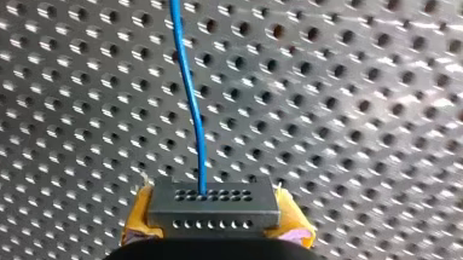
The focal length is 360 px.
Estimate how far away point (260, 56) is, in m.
0.222
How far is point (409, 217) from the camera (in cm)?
25.4
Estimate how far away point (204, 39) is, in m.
0.221
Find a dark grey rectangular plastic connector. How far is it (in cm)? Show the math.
Position in the image: (232, 213)
Opposite edges: (149, 208), (278, 208)
Span in pixels = 278 − 149 = 129 px
True span ≈ 4.0 cm
Depth = focal length × true span / span in pixels = 360 × 4.0 / 129 = 11.2 cm
